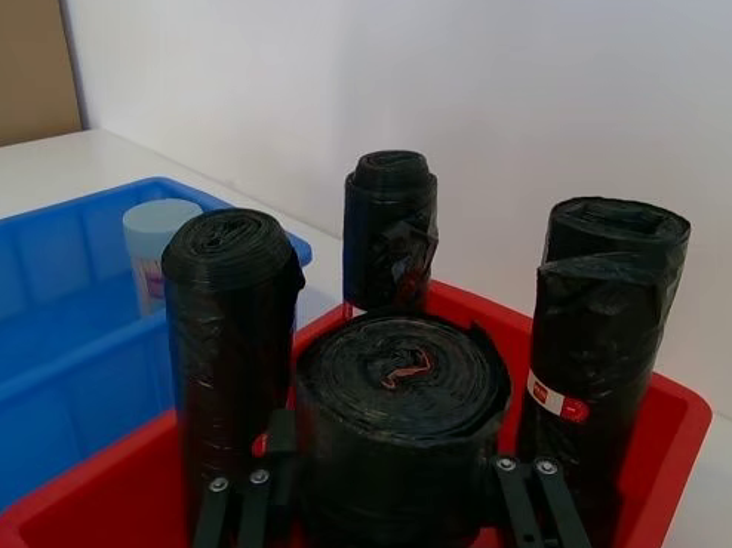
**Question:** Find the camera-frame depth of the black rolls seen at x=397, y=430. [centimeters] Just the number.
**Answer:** 11.4

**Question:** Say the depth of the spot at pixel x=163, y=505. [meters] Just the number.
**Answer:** 0.243

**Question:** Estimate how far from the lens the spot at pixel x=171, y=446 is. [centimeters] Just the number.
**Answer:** 23.9

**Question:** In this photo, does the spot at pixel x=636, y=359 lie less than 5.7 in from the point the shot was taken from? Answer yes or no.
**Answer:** No

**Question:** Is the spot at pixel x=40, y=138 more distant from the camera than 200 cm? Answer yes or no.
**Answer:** No

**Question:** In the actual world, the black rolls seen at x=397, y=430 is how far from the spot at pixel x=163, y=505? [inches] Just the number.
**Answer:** 6.7

